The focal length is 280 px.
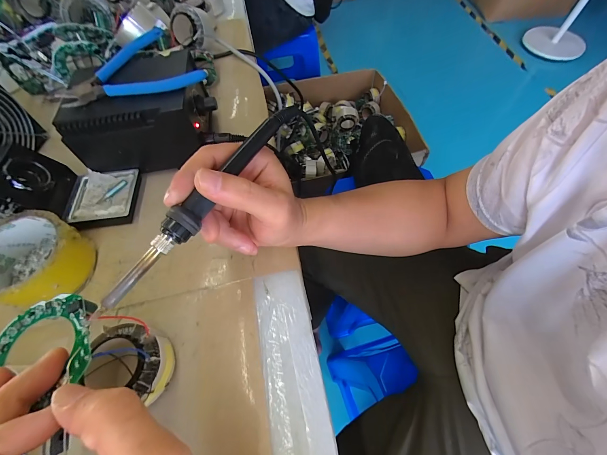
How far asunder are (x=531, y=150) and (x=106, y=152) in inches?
16.94

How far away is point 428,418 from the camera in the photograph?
0.361m

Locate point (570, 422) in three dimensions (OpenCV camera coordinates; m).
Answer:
(0.240, 0.175, 0.249)

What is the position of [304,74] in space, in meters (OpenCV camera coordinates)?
(0.006, -0.871, 1.576)

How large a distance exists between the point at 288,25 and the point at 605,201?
1.084 m

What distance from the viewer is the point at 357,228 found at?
1.008 feet

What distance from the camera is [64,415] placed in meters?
0.125

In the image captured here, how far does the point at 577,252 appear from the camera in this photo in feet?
0.761

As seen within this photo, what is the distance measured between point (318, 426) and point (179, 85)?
34.7 cm

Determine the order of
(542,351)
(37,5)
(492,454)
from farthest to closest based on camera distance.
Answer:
(37,5) > (492,454) > (542,351)

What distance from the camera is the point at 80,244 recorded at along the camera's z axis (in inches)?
10.98

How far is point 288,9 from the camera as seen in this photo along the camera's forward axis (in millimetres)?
942

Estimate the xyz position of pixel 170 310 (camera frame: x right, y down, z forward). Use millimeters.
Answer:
(-129, 81, 269)

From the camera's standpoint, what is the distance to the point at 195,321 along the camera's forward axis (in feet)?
0.866

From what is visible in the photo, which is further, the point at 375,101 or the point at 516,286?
the point at 375,101

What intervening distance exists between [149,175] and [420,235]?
349mm

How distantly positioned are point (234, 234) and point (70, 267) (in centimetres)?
17.5

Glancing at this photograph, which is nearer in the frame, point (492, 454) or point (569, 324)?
point (569, 324)

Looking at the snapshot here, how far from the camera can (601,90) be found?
0.199 meters

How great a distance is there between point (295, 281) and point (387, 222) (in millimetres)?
126

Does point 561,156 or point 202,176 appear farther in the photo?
point 561,156

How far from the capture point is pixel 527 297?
0.282 meters

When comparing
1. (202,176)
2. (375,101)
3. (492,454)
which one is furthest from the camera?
(375,101)
